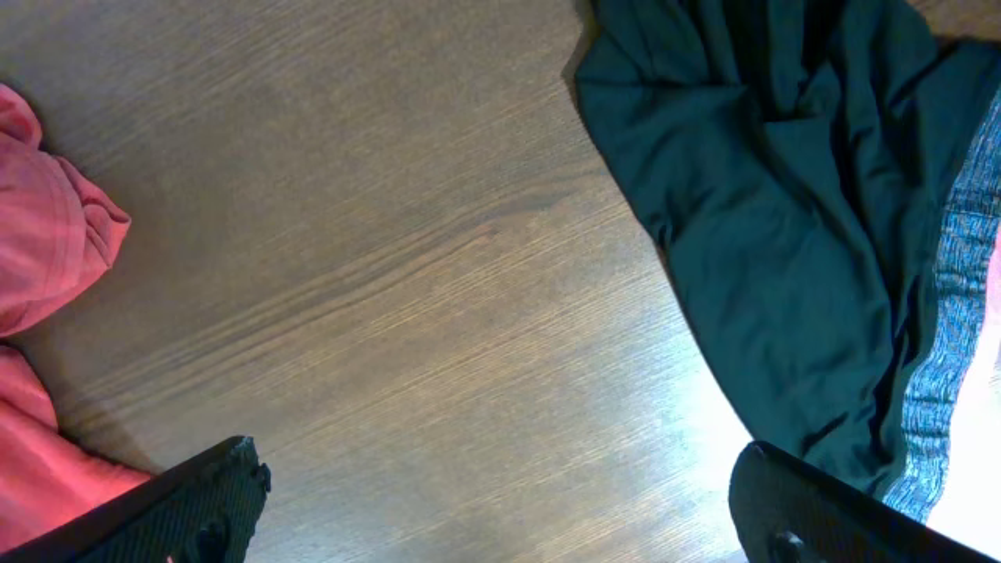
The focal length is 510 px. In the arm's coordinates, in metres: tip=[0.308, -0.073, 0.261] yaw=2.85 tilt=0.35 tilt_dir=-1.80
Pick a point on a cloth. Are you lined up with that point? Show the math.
Cloth: at (64, 225)
Spot straight below the gripper: (507, 299)
Offset right in the picture ≈ -0.297 m
Offset up in the picture ≈ 0.052 m
Picture right, in the arm's axes = (cos(yaw), sin(yaw)) = (cos(2.85), sin(2.85)) = (-0.958, 0.287)
Picture up, in the arm's axes = (-sin(yaw), cos(yaw)) = (-0.287, -0.958)
Move = offset right × picture right + offset up × picture up = -0.297 × (-0.958, 0.287) + 0.052 × (-0.287, -0.958) = (0.270, -0.135) m
Target = tip + move = (0.308, -0.073) + (0.270, -0.135) = (0.578, -0.208) m
Length of the move = √(0.270² + (-0.135)²) = 0.302 m
Lined up (within 0.02 m)? 0.302 ≥ 0.02, so no
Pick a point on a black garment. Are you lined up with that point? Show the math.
Black garment: at (784, 111)
Spot straight below the gripper: (507, 299)
Offset right in the picture ≈ 0.171 m
Offset up in the picture ≈ 0.122 m
Picture right, in the arm's axes = (cos(yaw), sin(yaw)) = (cos(2.85), sin(2.85)) = (-0.958, 0.287)
Picture up, in the arm's axes = (-sin(yaw), cos(yaw)) = (-0.287, -0.958)
Move = offset right × picture right + offset up × picture up = 0.171 × (-0.958, 0.287) + 0.122 × (-0.287, -0.958) = (-0.199, -0.068) m
Target = tip + move = (0.308, -0.073) + (-0.199, -0.068) = (0.109, -0.141) m
Length of the move = √((-0.199)² + (-0.068)²) = 0.210 m
Lined up (within 0.02 m)? 0.210 ≥ 0.02, so no
